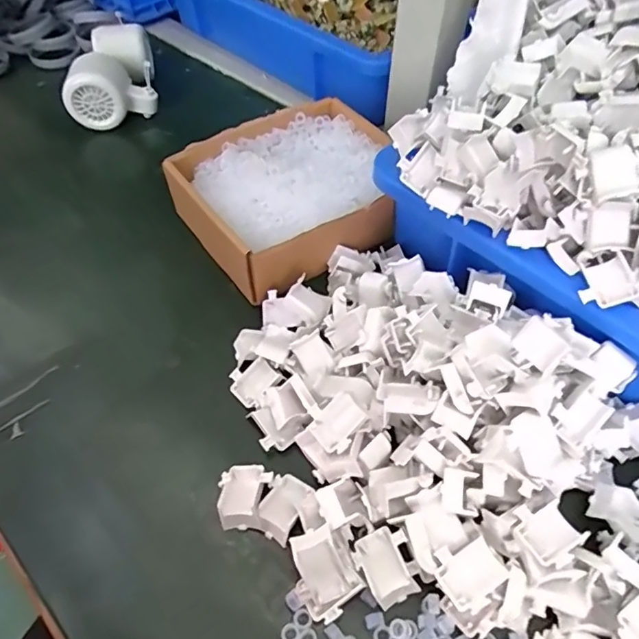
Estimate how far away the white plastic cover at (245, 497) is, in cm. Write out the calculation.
Endpoints: (244, 465), (244, 530)
Actual span ≈ 3.5 cm
Span in pixels = 530 - 465 = 65 px
Focal length ≈ 520 px
Depth = focal length · actual span / span in pixels = 520 · 3.5 / 65 = 28.0 cm
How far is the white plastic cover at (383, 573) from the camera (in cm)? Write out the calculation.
Endpoints: (367, 534), (402, 601)
Actual span ≈ 3.8 cm
Span in pixels = √((402 - 367)² + (601 - 534)²) = 76 px
Depth = focal length · actual span / span in pixels = 520 · 3.8 / 76 = 26.0 cm
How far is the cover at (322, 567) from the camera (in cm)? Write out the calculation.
Endpoints: (310, 529), (338, 617)
Actual span ≈ 4.5 cm
Span in pixels = √((338 - 310)² + (617 - 529)²) = 92 px
Depth = focal length · actual span / span in pixels = 520 · 4.5 / 92 = 25.4 cm
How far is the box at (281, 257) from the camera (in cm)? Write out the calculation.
Endpoints: (193, 235), (388, 137)
Actual span ≈ 17.3 cm
Span in pixels = √((388 - 193)² + (235 - 137)²) = 218 px
Depth = focal length · actual span / span in pixels = 520 · 17.3 / 218 = 41.3 cm
